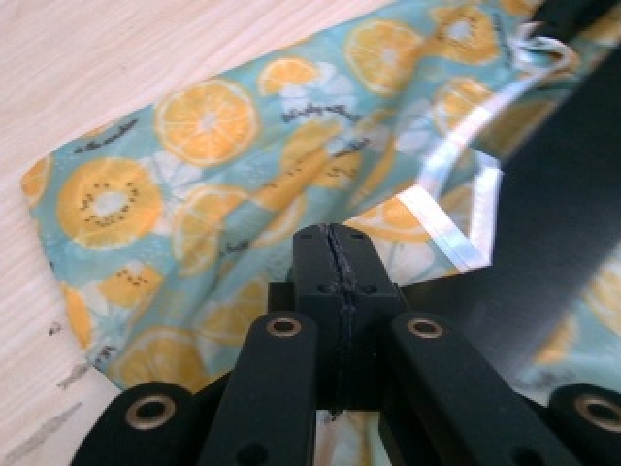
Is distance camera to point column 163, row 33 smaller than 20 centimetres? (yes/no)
No.

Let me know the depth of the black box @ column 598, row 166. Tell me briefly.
About 16.8 centimetres.

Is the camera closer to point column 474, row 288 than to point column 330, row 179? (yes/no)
Yes.

